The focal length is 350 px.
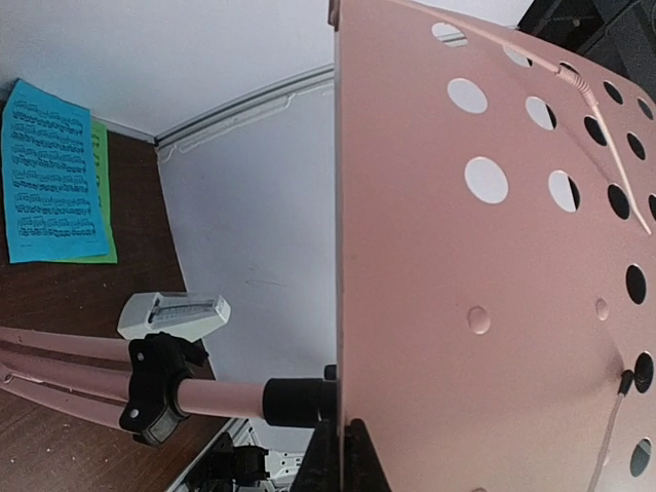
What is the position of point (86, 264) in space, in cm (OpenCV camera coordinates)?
(-41.2, 2.8, 49.1)

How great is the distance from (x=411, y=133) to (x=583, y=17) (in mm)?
3210

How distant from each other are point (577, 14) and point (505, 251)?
10.206ft

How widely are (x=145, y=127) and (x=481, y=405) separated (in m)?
0.874

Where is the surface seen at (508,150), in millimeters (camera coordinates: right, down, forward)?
(71, -38, 121)

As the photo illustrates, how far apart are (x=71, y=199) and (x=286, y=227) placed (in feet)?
1.524

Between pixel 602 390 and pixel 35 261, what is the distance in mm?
613

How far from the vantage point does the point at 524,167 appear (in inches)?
4.70

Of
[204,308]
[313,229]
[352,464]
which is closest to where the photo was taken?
[352,464]

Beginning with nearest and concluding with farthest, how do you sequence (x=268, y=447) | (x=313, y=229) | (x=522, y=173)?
(x=522, y=173) → (x=313, y=229) → (x=268, y=447)

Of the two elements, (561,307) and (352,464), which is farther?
(561,307)

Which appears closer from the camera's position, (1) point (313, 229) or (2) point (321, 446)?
(2) point (321, 446)

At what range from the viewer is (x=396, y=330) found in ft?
0.315

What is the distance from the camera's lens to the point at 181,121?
2.534 ft

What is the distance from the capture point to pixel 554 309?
0.103 m

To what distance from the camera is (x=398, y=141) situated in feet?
0.378

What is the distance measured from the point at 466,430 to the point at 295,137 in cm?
76.0

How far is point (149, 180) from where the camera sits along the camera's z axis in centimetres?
72.2

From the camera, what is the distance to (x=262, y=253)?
79.8 cm

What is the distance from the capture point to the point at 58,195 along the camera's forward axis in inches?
17.75

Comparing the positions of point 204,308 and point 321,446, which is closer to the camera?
point 321,446

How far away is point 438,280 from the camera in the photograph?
0.333 ft

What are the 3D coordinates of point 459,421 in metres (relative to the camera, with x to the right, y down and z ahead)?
(0.040, 0.053, 0.090)
